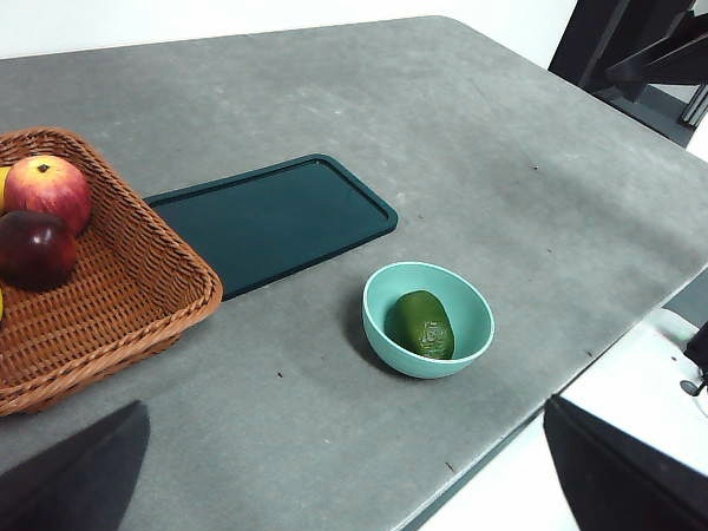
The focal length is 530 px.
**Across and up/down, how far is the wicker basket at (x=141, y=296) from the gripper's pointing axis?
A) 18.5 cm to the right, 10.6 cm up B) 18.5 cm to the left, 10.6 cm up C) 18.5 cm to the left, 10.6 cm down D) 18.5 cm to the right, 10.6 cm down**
C

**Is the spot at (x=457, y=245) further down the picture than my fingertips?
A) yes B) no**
B

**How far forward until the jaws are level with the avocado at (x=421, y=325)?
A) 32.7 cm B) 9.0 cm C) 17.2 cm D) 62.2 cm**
A

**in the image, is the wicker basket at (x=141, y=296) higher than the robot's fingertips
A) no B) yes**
B

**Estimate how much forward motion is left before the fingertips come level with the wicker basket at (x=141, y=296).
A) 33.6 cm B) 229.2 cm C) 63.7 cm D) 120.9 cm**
A

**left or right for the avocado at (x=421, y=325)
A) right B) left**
A

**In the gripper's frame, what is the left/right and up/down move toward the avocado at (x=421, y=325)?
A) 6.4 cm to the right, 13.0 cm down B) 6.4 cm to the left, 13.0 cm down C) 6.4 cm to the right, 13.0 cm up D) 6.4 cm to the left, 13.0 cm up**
A

